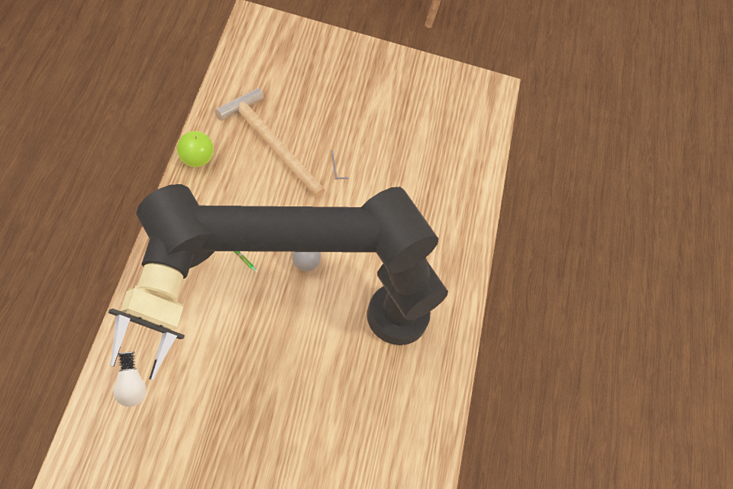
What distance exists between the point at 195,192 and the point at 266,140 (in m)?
0.20

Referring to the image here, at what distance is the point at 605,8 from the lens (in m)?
3.53

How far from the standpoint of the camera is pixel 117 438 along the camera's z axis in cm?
155.8

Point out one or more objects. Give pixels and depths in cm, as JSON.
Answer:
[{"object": "ball", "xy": [306, 260], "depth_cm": 175.0}]

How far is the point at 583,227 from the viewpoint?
2963 millimetres

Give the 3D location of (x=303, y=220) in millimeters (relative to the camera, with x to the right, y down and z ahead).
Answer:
(-94, -36, 1372)

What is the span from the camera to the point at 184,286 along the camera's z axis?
173.0cm

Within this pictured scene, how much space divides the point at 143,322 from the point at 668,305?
199.2 cm

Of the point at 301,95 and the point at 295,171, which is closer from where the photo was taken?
the point at 295,171

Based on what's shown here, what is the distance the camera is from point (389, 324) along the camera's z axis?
1.73 meters

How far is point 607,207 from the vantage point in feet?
9.92

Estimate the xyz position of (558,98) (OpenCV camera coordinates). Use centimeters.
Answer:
(68.0, -51.8, 324.2)

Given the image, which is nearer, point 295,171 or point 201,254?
point 201,254

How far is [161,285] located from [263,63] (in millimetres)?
861

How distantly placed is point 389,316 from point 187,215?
0.51 meters

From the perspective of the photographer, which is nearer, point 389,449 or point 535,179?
point 389,449

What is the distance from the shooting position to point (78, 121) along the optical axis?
2.83 meters

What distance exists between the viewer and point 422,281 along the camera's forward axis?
157.2 centimetres
